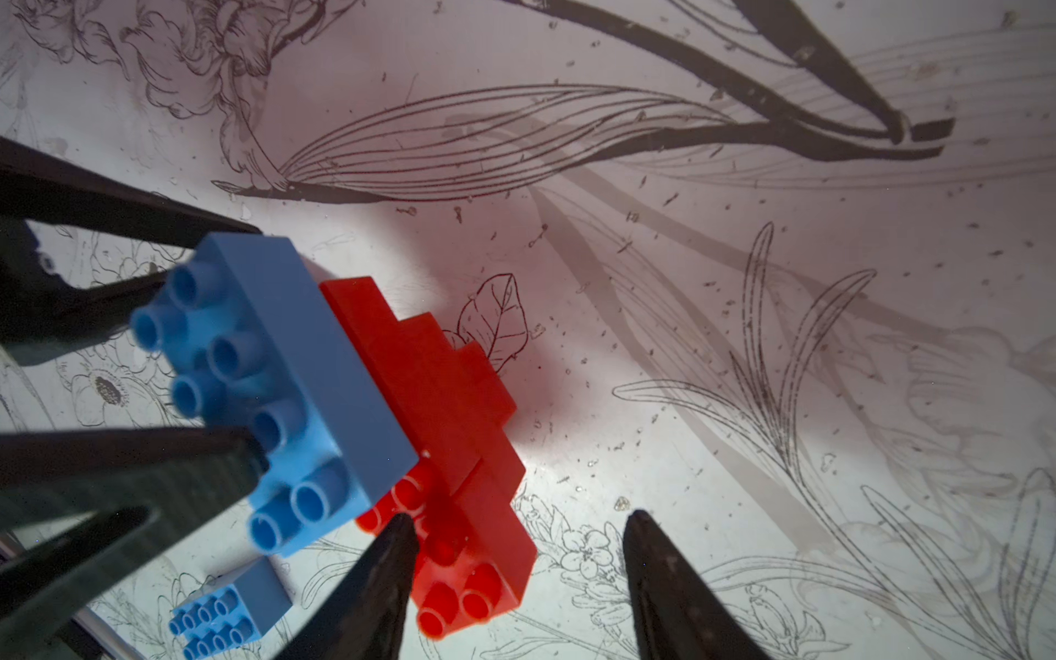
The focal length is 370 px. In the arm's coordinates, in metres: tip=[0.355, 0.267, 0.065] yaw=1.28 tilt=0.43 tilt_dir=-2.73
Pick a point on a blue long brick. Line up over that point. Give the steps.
Blue long brick: pixel (319, 365)
Going straight down, the gripper lands at: (561, 440)
Gap right in the image ≈ -0.042 m
Gap up in the image ≈ 0.043 m
Image right, in the arm's axes = (cos(yaw), sin(yaw)) = (cos(1.28), sin(1.28)) = (0.287, 0.958)
Image up, in the arm's axes = (-sin(yaw), cos(yaw)) = (-0.958, 0.287)
Move = gap right × image right + gap up × image up = -0.042 × (0.287, 0.958) + 0.043 × (-0.958, 0.287) = (-0.053, -0.028) m
Target = tip + move = (0.355, 0.267) + (-0.053, -0.028) = (0.302, 0.239) m
Distance to move = √((-0.053)² + (-0.028)²) = 0.060 m
Lined up before moving (within 0.02 m)? 0.060 ≥ 0.02, so no
